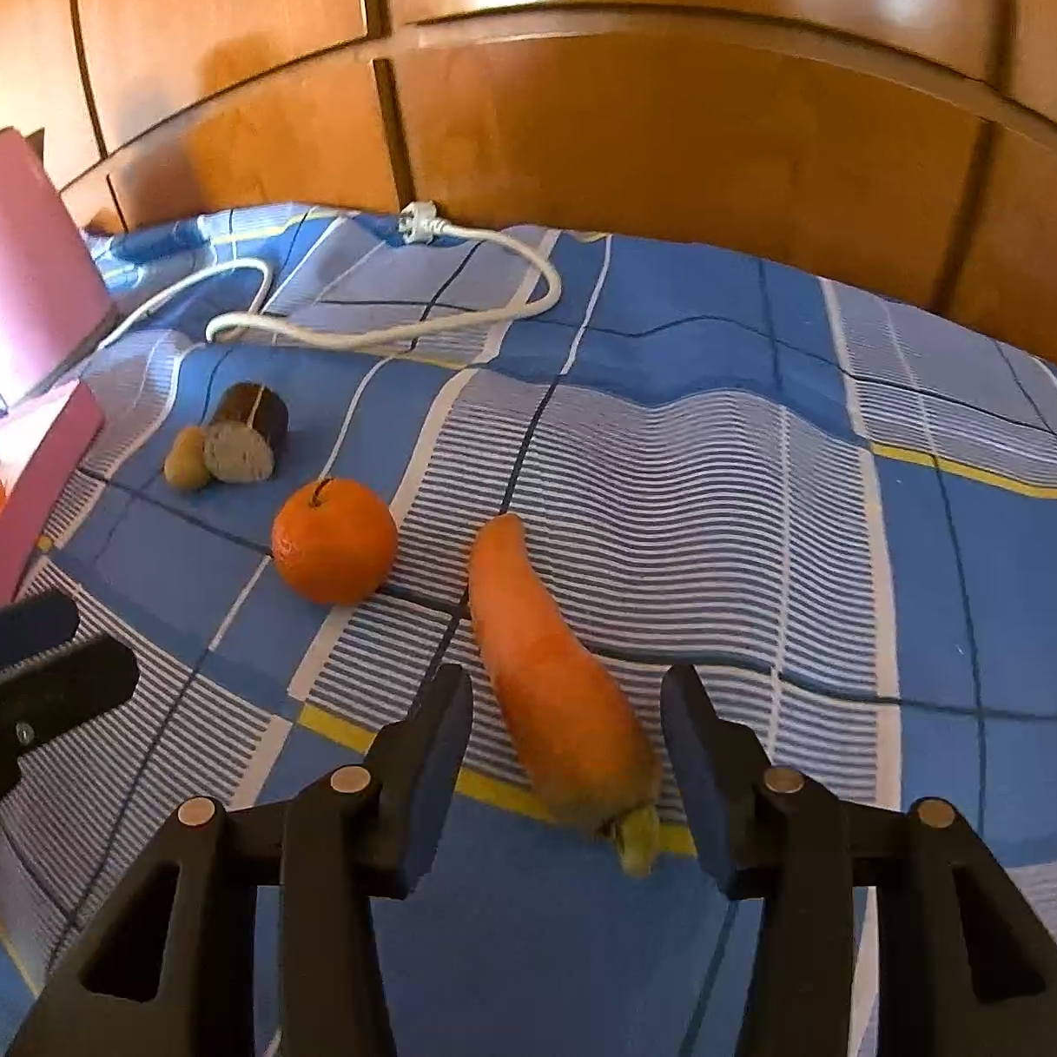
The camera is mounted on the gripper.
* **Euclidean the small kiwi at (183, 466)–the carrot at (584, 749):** 0.19 meters.
